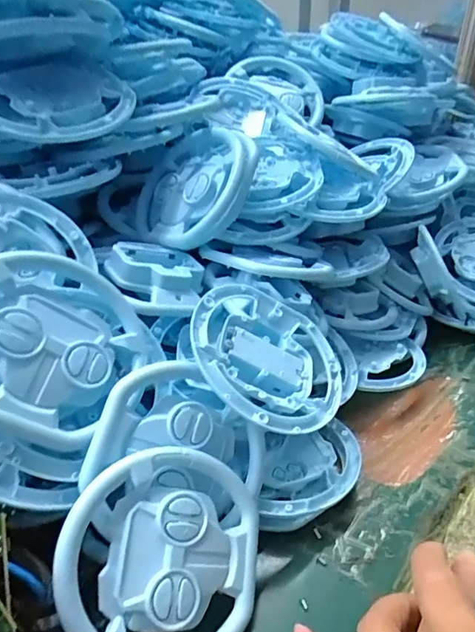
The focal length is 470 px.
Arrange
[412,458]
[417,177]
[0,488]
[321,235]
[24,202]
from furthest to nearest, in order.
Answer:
1. [417,177]
2. [321,235]
3. [412,458]
4. [24,202]
5. [0,488]

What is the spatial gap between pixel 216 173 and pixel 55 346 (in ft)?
0.60

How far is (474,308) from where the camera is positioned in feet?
1.53

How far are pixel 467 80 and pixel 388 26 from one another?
0.707 ft

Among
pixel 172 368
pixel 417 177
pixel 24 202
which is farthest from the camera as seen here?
pixel 417 177

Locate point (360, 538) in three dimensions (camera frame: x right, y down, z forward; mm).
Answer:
(75, 137, 276)

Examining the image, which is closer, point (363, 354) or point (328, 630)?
point (328, 630)

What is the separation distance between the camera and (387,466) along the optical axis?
0.33 m

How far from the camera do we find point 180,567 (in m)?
0.22

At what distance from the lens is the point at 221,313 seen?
340 mm

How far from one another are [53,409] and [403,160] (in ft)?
1.20

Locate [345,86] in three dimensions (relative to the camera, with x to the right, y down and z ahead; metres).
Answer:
(0.116, -0.243, 0.526)

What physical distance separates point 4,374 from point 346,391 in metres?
0.23

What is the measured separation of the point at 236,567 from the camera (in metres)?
0.24

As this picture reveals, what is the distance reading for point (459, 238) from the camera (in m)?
0.48

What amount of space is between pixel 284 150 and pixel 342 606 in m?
0.34

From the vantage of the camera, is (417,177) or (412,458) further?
(417,177)

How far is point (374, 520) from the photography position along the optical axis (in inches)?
11.28

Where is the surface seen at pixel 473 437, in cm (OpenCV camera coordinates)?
(18.3, 9.4, 35.0)

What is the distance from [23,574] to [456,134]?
65.6 cm

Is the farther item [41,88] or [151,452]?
[41,88]

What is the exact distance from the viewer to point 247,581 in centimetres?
23.7

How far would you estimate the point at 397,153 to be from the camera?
1.474 feet
